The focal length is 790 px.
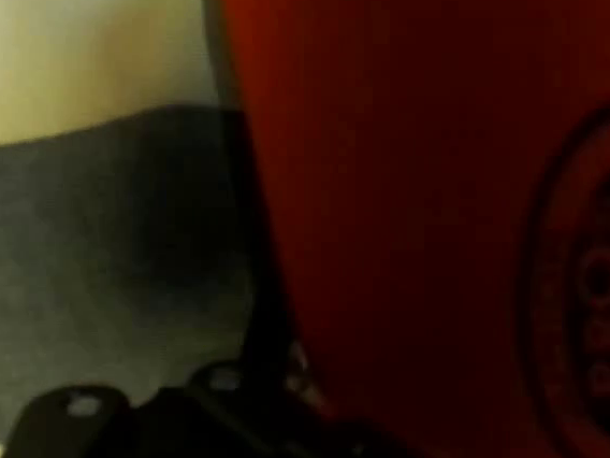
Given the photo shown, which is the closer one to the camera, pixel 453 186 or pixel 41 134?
pixel 453 186

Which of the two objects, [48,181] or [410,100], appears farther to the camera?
[48,181]

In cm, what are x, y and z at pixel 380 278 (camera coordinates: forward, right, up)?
(12.9, 1.3, -0.8)

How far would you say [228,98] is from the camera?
0.15 meters

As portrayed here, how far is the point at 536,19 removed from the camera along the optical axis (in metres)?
0.11

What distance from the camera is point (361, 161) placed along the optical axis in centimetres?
12.3

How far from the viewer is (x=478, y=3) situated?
11.3cm

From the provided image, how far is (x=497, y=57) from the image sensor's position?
11.5 centimetres

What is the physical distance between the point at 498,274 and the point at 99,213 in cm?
7.5

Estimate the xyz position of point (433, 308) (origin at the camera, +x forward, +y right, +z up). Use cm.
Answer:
(12.9, 2.1, -1.3)

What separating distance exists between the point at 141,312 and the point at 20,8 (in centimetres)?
6.1

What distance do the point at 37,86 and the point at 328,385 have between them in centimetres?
7.2

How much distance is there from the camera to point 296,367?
0.482 feet

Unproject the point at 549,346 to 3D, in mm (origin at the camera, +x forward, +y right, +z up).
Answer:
(130, 41, -20)

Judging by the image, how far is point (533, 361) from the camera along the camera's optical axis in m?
0.13

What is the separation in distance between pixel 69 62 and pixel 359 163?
0.05m

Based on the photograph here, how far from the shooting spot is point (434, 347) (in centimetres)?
13.2

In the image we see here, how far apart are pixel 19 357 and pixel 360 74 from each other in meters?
0.09

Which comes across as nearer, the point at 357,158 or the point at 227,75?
the point at 357,158

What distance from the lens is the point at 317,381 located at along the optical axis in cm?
13.9

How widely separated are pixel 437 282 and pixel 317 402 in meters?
0.03
